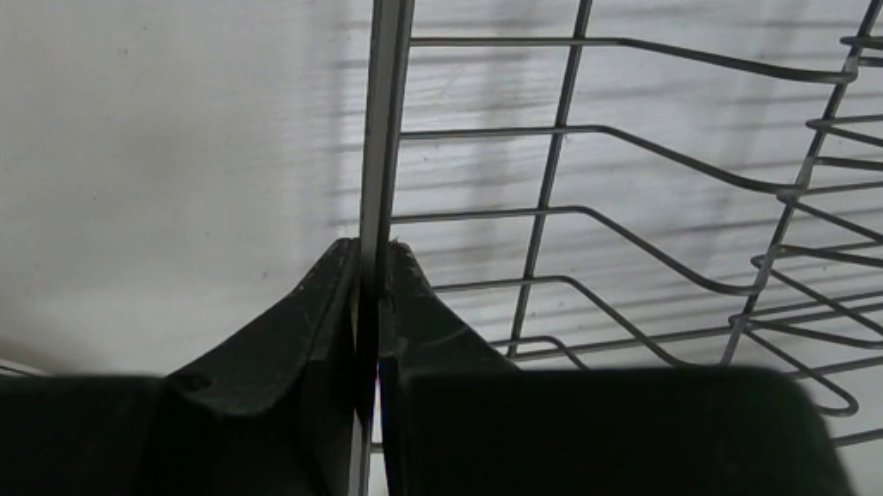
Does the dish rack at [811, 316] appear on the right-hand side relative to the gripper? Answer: Yes
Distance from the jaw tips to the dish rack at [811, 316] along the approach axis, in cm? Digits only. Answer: 7.9
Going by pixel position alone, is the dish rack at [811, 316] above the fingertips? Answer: No
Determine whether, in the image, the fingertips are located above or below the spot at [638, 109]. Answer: Below
